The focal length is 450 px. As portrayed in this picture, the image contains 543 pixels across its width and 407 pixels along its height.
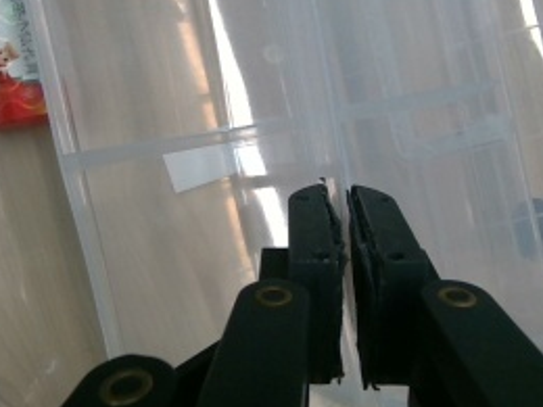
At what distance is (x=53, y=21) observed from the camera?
0.915 ft

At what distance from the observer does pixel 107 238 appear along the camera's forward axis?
0.929ft

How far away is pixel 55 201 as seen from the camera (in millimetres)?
270

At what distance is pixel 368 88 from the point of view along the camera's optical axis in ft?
0.955

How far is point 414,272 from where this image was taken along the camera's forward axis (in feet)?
0.257

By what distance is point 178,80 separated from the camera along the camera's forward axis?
0.982 feet

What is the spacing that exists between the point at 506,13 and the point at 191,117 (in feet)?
0.808

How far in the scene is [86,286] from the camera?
27.3 centimetres

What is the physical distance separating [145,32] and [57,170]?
104 millimetres

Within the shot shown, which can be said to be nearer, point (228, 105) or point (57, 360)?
point (57, 360)

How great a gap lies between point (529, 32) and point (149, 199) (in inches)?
12.02

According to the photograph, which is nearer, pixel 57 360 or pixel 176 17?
pixel 57 360

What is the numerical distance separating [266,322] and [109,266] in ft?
0.780

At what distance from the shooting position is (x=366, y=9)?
0.294 meters

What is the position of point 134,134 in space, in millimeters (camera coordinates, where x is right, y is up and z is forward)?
(-86, 44, 291)

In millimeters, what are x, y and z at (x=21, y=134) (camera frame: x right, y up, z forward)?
(-142, 39, 265)

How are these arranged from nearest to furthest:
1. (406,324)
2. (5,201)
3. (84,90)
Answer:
(406,324) → (5,201) → (84,90)

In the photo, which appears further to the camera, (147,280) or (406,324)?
(147,280)

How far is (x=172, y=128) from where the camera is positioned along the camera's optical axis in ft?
0.971

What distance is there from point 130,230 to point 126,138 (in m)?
0.058

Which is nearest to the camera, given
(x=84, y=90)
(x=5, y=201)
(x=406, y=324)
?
(x=406, y=324)

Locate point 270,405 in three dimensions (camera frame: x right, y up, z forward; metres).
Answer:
(0.000, -0.023, 0.052)

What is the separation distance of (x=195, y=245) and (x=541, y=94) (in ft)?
0.921
